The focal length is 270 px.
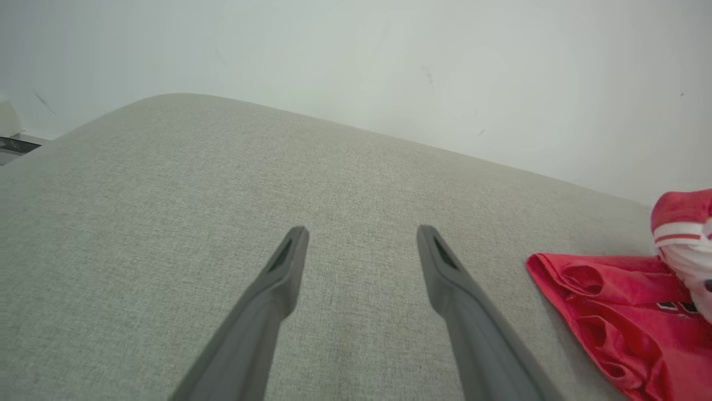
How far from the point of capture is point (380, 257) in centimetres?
21.1

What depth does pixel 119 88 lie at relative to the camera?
610 mm

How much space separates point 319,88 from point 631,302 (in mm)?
566

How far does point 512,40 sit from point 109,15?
80.7 cm

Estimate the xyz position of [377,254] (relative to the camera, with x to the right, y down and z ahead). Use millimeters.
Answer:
(18, 49, 212)

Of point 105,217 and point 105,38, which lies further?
point 105,38

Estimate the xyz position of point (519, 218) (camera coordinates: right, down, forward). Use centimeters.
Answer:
(17.9, 2.9, 29.5)

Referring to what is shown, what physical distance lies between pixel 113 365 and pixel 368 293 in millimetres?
143

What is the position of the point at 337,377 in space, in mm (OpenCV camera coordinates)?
(-10, 101, 147)

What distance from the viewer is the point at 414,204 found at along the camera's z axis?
0.900 feet

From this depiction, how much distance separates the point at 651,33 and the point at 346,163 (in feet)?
2.22

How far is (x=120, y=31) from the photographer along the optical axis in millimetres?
541

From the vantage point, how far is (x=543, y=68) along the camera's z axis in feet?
1.76

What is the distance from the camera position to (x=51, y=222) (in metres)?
0.18

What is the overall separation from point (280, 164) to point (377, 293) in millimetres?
167

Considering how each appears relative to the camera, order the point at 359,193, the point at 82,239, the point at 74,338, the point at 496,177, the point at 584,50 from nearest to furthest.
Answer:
the point at 74,338 → the point at 82,239 → the point at 359,193 → the point at 496,177 → the point at 584,50

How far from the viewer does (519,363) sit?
0.05m

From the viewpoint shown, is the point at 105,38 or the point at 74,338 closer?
the point at 74,338

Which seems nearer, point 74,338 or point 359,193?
point 74,338

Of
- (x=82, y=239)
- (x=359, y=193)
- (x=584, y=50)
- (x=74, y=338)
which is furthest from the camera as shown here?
(x=584, y=50)

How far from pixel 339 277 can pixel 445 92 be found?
0.51 m

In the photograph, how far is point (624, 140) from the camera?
1.996 ft

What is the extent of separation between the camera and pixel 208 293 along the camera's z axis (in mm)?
165
